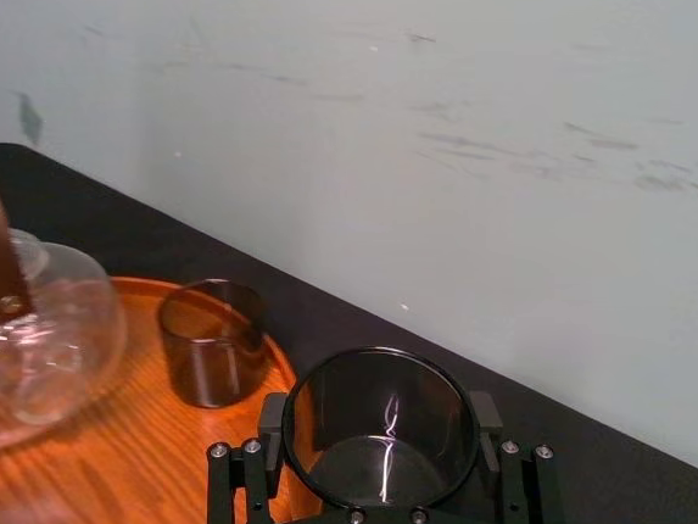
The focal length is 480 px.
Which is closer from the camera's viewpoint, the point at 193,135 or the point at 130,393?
the point at 130,393

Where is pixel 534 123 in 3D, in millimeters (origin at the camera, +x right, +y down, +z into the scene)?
(116, -87, 298)

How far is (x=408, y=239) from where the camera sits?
38.8 cm

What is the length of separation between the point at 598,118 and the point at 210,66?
34.2 centimetres

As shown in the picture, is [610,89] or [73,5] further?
[73,5]

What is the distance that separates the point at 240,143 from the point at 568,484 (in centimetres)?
38.9

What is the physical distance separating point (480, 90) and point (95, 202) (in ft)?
1.62

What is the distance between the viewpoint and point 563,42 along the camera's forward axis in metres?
0.27

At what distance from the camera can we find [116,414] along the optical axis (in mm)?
311

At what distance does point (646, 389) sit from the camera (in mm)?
317

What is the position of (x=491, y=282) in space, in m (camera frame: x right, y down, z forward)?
(0.107, 0.015, 0.357)

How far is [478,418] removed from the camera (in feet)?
0.54

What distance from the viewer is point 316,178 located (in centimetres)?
42.3

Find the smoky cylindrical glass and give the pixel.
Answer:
[384,442]

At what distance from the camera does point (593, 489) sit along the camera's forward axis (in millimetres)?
287

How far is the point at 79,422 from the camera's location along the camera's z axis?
11.94 inches

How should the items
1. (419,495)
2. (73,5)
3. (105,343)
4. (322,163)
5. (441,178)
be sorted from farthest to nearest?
(73,5) > (322,163) > (441,178) > (105,343) > (419,495)

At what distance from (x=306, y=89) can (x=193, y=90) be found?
14.9cm
